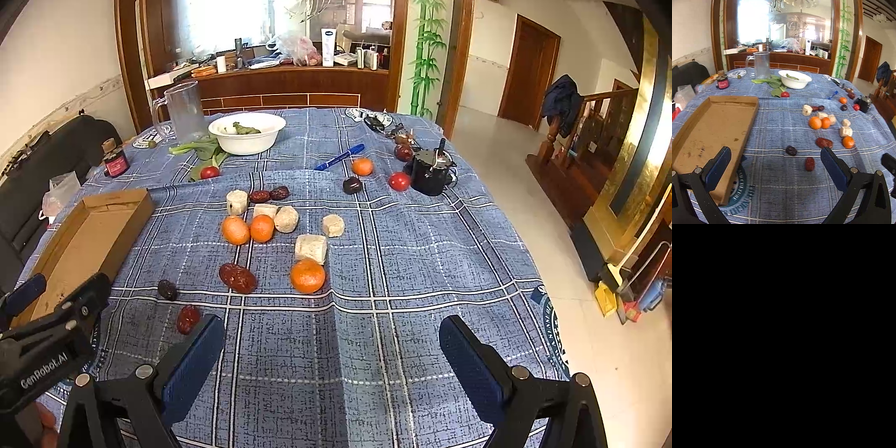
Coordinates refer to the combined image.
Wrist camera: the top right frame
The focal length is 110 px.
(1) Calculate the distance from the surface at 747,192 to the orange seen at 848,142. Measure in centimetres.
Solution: Roughly 25.9cm
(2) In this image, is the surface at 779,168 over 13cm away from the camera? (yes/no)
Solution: Yes
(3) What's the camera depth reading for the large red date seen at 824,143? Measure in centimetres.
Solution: Roughly 23.1cm
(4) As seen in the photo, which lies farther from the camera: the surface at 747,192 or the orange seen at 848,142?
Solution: The orange seen at 848,142
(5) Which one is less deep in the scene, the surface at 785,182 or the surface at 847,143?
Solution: The surface at 785,182
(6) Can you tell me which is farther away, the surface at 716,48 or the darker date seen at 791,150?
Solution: The surface at 716,48
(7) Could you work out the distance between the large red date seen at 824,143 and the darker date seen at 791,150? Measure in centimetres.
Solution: Roughly 8.1cm
